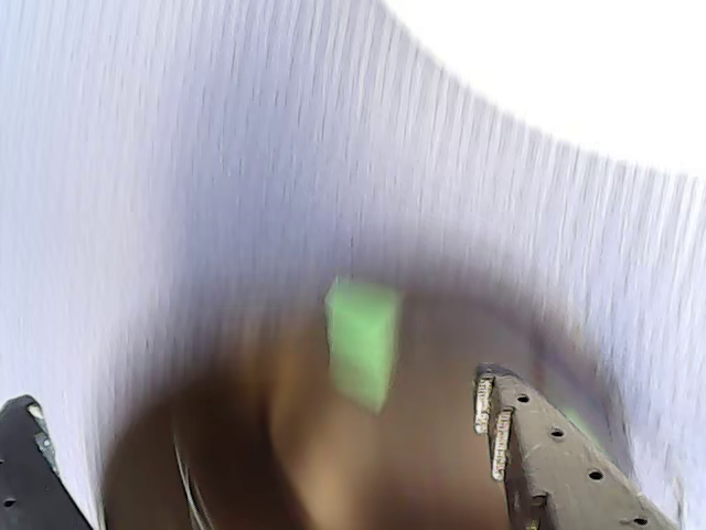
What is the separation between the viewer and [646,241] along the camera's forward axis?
0.641 feet

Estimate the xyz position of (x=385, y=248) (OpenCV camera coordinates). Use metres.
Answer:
(-0.004, -0.004, 0.214)

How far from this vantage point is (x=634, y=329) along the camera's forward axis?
0.674 ft

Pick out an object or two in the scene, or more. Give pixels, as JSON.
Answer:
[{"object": "blurred recipient", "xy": [221, 464]}, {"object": "green cube", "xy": [362, 342]}]

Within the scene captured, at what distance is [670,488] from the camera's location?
218mm

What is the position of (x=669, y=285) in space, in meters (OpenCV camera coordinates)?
(0.097, 0.009, 0.197)

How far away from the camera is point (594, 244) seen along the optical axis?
0.663ft

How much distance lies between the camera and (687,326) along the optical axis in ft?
0.66

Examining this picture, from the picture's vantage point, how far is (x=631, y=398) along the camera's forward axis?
0.692 feet

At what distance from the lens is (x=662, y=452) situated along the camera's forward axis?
215 mm

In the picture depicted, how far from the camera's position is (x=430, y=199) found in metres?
0.21
